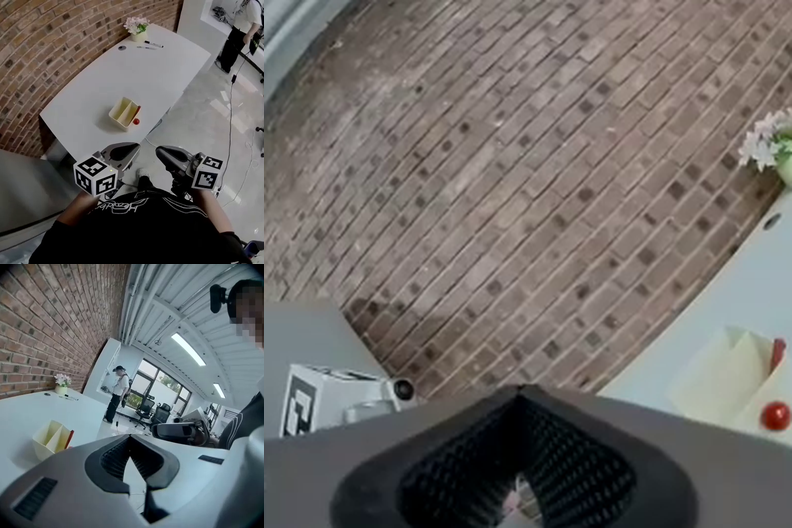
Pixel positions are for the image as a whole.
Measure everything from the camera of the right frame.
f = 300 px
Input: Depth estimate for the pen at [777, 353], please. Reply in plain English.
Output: The pen at [777, 353] sits about 24.1 cm away.
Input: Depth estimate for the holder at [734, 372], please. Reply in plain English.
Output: The holder at [734, 372] sits about 28.6 cm away.
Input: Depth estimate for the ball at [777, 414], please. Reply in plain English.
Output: The ball at [777, 414] sits about 21.6 cm away.
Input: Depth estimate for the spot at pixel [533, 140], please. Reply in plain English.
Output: The spot at pixel [533, 140] sits about 80.2 cm away.
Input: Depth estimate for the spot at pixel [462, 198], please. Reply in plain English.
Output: The spot at pixel [462, 198] sits about 83.7 cm away.
